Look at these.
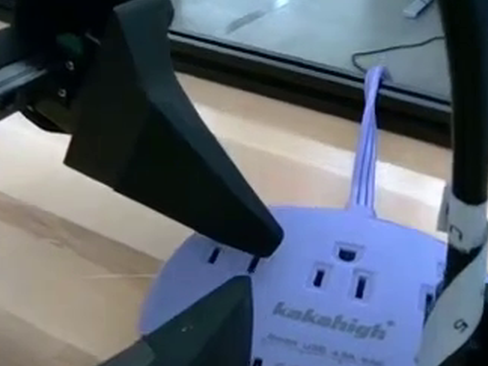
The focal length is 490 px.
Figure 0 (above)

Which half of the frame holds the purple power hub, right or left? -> right
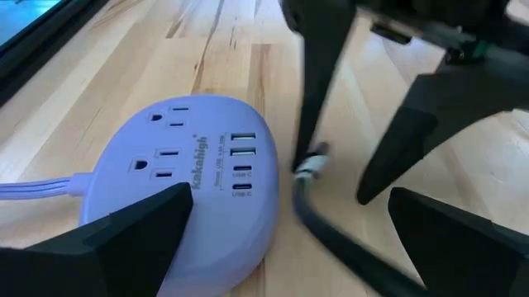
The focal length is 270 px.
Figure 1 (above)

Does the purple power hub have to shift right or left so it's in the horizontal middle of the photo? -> right
